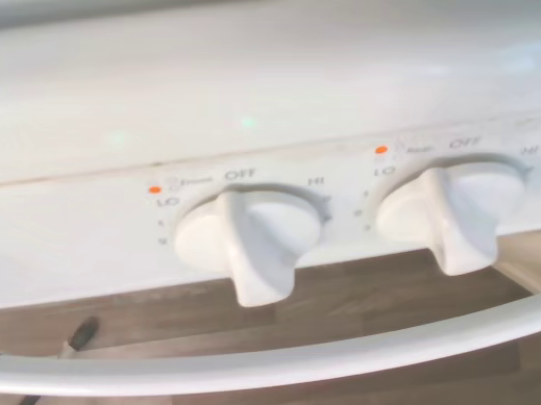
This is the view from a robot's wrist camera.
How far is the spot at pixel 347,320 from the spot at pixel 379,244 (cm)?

86.1 centimetres.

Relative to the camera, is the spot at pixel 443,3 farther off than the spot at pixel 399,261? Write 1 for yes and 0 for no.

0

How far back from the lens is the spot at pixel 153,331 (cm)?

106.4 centimetres.

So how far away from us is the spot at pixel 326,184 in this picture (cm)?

20.2 centimetres.

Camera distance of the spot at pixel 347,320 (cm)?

108.4 centimetres.

